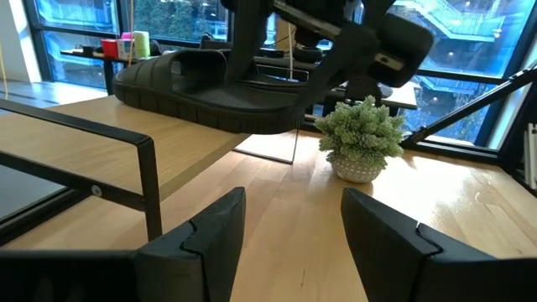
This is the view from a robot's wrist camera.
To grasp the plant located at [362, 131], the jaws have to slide right.
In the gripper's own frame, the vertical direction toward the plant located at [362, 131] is down.
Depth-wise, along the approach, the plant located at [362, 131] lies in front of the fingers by 335 mm.
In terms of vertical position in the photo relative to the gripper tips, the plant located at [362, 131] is further up.
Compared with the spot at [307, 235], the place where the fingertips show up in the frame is higher.
